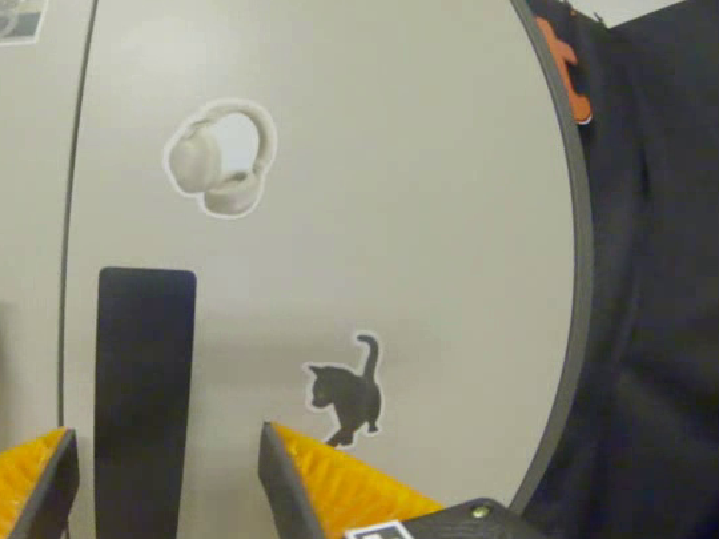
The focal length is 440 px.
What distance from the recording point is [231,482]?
159mm

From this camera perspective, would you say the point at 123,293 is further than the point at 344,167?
No

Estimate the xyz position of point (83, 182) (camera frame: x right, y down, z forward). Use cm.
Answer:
(-10.3, -3.9, 13.5)

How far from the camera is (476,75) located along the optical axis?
211 mm

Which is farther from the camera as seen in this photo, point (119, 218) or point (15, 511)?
point (119, 218)

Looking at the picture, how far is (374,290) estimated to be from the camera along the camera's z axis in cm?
18.1

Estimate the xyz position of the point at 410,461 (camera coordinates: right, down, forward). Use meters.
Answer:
(0.035, 0.103, 0.194)

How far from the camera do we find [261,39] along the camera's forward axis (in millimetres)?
165

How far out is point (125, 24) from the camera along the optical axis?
0.462 ft

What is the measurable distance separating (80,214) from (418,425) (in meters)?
0.183

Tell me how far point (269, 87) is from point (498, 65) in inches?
5.77

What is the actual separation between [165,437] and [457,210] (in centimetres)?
16.2

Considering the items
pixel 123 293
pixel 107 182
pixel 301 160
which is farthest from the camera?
pixel 301 160

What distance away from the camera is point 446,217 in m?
0.196

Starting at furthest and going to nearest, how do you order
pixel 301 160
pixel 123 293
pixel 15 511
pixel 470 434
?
pixel 470 434 → pixel 301 160 → pixel 123 293 → pixel 15 511

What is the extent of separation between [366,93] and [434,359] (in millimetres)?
137

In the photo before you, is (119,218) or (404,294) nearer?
(119,218)

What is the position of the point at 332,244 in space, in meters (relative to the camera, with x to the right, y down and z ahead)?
(-0.011, -0.011, 0.174)

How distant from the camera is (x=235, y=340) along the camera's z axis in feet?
0.519

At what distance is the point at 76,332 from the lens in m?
0.135

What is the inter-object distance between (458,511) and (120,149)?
0.178m

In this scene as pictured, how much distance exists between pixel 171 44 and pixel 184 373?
15.4cm

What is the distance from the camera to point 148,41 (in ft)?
0.476
